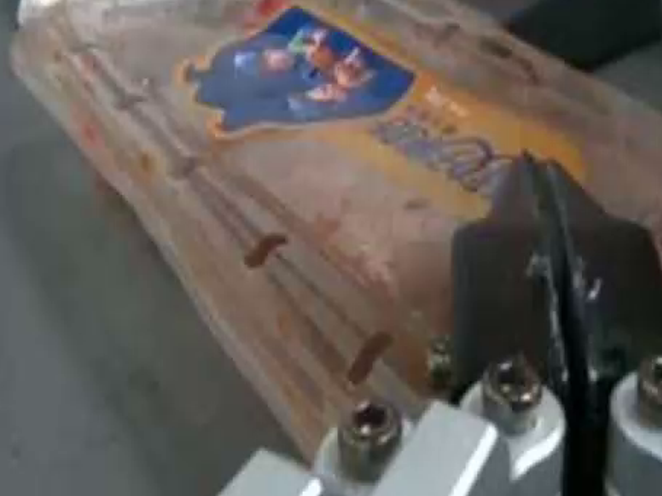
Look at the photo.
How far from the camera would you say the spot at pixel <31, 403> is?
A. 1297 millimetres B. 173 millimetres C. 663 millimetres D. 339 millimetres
B.
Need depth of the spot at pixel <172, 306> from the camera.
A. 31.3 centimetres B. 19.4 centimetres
B.
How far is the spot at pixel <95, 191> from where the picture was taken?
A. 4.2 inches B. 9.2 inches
B.
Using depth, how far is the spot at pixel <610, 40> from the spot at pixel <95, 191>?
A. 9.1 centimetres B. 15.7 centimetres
B.
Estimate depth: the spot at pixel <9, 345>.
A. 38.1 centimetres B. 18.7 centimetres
B.
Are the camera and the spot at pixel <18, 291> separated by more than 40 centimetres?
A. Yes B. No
B.
